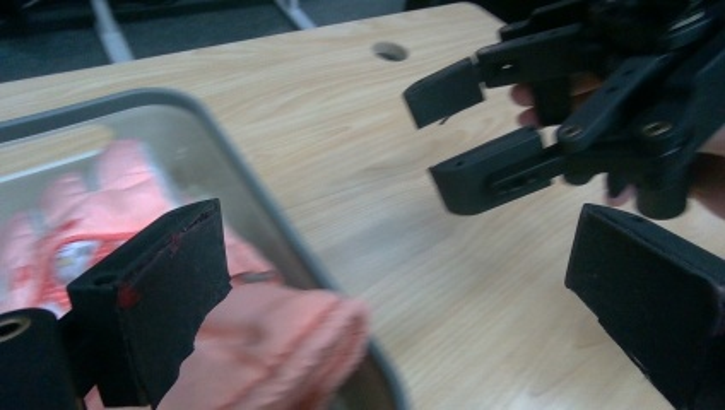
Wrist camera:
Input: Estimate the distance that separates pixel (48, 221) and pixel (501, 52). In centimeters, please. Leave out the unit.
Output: 22.1
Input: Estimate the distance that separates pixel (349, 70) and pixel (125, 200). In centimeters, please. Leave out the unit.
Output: 34.9
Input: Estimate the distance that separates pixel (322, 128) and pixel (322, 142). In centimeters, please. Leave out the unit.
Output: 2.0
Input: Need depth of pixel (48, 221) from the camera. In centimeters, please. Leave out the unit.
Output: 16.0
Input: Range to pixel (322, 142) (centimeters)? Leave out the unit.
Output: 37.1
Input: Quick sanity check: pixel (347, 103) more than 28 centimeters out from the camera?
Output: yes
